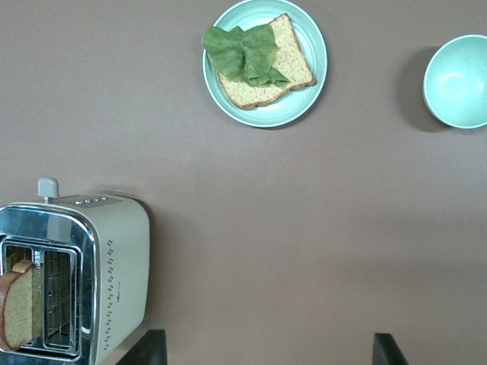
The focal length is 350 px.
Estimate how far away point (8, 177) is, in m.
0.631
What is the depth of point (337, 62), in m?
0.578
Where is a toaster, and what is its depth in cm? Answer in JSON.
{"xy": [84, 242], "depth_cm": 45.5}
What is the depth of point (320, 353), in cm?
65.4
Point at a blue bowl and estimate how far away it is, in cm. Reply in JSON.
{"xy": [469, 77], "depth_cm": 55.9}
